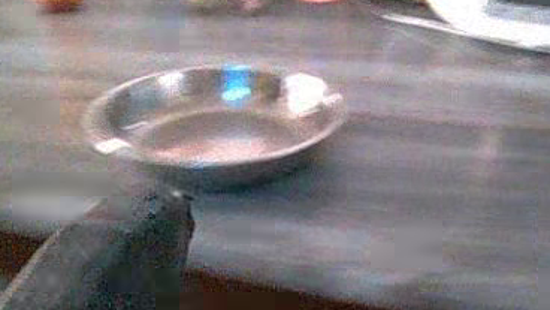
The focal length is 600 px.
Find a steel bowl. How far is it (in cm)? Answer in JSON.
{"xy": [205, 128], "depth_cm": 40.5}
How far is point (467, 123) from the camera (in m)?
0.443
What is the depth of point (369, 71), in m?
0.539
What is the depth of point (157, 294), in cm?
8.4
